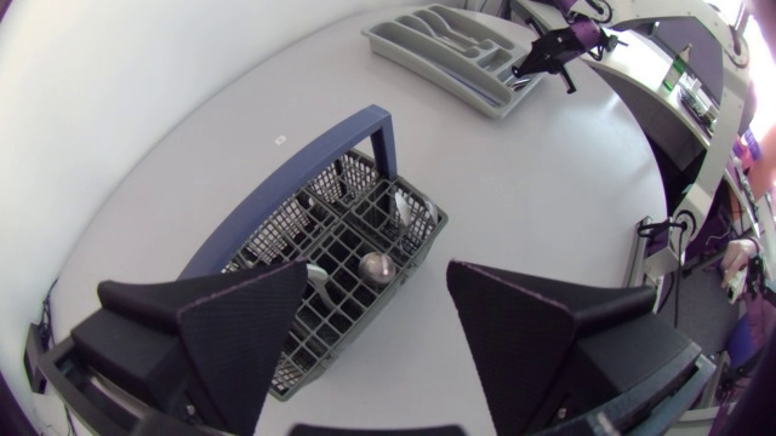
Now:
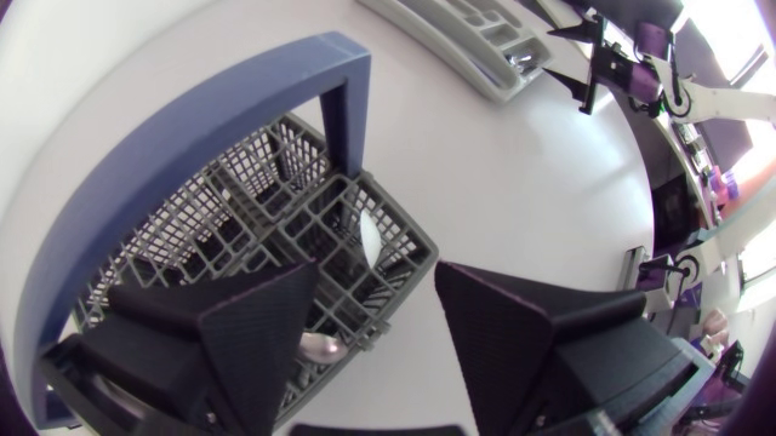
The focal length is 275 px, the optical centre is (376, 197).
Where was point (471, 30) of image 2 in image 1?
[468, 63]
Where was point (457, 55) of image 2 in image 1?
[459, 86]
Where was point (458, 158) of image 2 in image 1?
[469, 166]
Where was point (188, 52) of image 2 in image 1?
[245, 109]
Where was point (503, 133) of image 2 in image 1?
[505, 142]
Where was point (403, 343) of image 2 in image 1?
[439, 307]
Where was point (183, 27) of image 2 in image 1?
[234, 87]
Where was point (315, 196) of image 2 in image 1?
[371, 192]
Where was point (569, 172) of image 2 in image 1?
[568, 164]
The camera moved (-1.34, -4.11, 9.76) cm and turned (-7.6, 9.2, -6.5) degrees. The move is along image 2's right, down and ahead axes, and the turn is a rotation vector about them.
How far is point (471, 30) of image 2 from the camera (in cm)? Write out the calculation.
Match in image 1: (468, 63)
Lens distortion: too large to triangulate
Depth by eye ≈ 36.9 cm
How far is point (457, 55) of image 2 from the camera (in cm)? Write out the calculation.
Match in image 1: (459, 86)
Lens distortion: too large to triangulate
Depth by eye ≈ 33.8 cm
